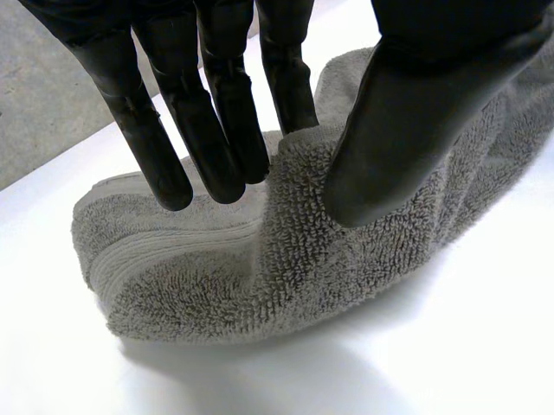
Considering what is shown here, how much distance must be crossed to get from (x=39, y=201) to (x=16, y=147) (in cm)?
14.2

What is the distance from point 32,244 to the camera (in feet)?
1.418

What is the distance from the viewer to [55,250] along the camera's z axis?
1.357 ft

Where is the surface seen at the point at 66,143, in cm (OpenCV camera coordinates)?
(-39.3, -12.4, 62.6)

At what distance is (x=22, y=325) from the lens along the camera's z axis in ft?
1.127

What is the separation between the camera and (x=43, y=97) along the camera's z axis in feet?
1.916

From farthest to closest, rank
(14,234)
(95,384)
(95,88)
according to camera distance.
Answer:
(95,88)
(14,234)
(95,384)

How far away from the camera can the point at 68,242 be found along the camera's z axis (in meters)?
0.422

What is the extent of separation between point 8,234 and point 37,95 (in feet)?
0.858

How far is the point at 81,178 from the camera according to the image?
1.752 ft

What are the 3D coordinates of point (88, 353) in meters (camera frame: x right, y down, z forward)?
(-0.176, 0.133, 0.314)

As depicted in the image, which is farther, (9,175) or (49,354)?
(9,175)

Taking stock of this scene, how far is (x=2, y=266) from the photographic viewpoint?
1.355 feet

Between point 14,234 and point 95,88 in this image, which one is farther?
point 95,88

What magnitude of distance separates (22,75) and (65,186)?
208mm

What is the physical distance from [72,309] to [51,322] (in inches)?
0.83

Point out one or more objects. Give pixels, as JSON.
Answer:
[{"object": "towel", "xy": [260, 277]}]

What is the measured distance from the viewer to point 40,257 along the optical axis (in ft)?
1.346
